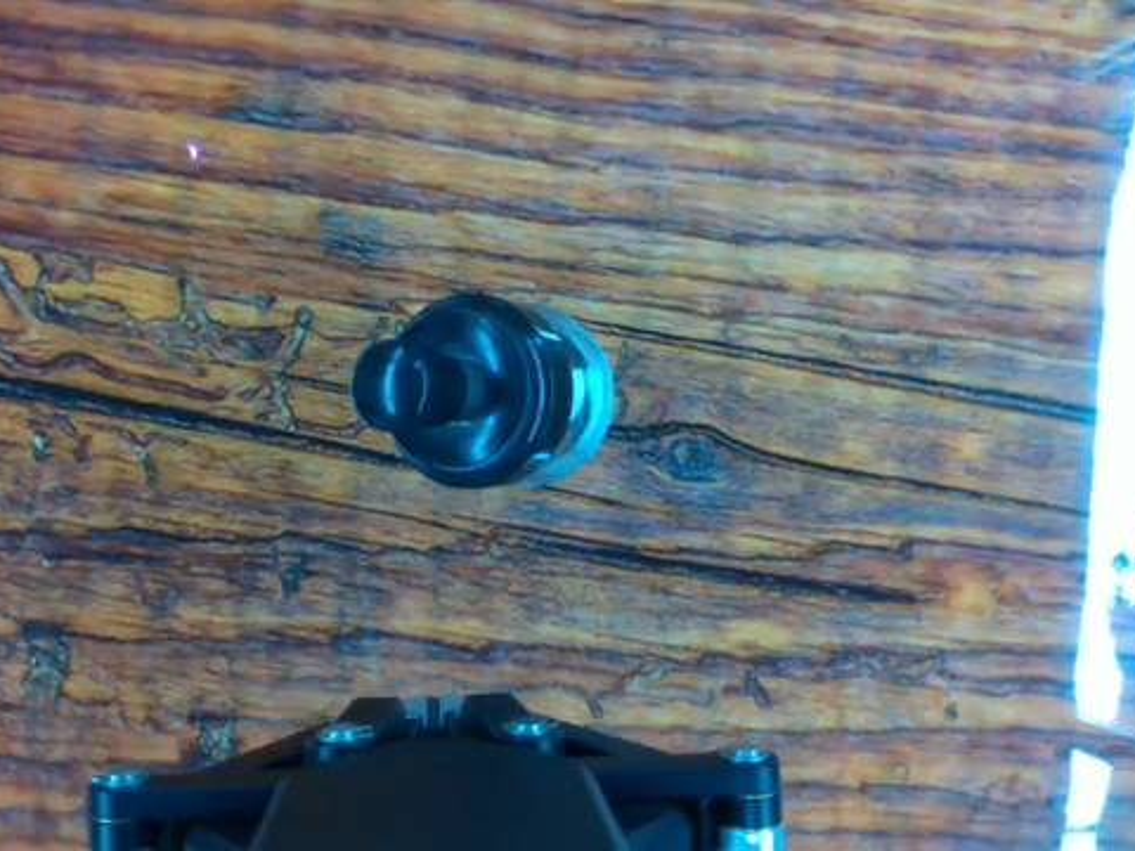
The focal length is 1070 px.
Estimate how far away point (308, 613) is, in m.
0.459
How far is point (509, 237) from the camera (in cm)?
46.5
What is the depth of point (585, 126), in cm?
46.6
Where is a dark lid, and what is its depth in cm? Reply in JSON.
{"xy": [452, 386], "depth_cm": 33.5}
